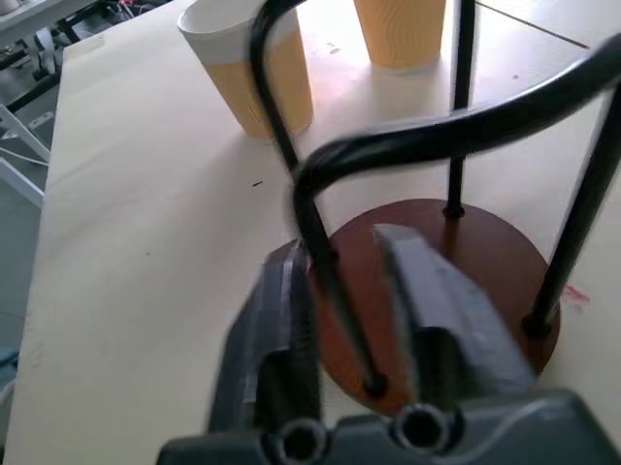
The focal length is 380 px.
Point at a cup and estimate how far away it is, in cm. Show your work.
Position in the image: (402, 29)
Opposite edges: (364, 34), (441, 34)
Apparent span = 441 - 364 = 77 px
Actual span ≈ 5.3 cm
Distance = focal length * actual span / apparent span = 380 * 5.3 / 77 = 26.2 cm
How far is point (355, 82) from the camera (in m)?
0.300
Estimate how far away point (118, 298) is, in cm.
20.8
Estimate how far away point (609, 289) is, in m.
0.157
